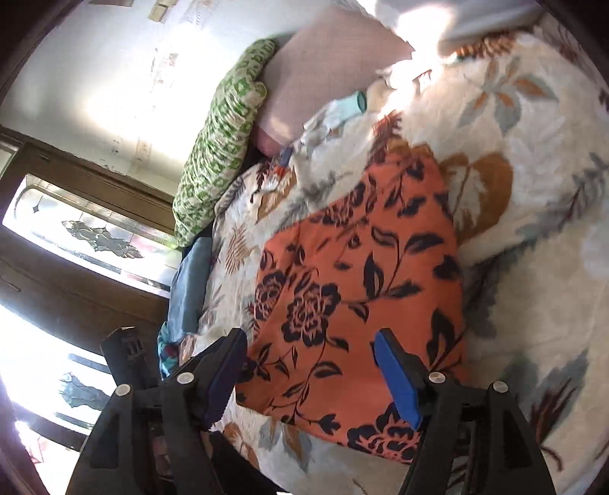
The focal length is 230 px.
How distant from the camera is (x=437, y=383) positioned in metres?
0.070

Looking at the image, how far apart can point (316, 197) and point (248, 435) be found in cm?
41.3

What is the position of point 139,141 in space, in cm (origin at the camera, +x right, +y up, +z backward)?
(-92.6, 68.6, -88.7)

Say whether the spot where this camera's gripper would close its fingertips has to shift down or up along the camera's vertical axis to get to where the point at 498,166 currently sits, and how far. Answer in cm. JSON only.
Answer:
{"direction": "up", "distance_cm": 13.7}

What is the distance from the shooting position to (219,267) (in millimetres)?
637

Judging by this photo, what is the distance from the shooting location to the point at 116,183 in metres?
0.974

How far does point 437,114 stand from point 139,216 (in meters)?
1.430

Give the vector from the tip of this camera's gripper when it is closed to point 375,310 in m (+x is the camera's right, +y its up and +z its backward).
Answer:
(0.051, 0.003, -0.048)

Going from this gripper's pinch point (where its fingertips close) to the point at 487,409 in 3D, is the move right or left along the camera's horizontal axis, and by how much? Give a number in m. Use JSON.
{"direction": "right", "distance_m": 0.062}

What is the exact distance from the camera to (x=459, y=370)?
120 mm

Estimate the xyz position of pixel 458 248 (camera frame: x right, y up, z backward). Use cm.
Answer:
(13.0, 1.7, -17.5)

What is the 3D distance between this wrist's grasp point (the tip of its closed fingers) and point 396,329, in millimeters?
66

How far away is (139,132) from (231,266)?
1.013 metres

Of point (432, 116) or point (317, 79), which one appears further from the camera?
point (317, 79)

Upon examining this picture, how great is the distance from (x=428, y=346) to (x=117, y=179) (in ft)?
5.210

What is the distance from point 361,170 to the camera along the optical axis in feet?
1.042

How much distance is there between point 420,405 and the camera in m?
0.065

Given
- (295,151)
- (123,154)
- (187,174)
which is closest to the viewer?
(295,151)

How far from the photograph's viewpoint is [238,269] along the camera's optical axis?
533mm

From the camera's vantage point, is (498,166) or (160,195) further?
(160,195)

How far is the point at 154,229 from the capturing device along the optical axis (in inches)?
44.66

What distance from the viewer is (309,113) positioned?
0.452 m

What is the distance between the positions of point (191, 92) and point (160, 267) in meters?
0.928

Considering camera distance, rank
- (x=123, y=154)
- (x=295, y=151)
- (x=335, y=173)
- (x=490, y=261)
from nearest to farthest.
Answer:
(x=490, y=261) → (x=335, y=173) → (x=295, y=151) → (x=123, y=154)

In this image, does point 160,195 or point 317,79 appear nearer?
point 317,79

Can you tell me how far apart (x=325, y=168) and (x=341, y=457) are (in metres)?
0.424

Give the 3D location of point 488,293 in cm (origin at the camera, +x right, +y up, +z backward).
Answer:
(13.9, -2.0, -14.3)
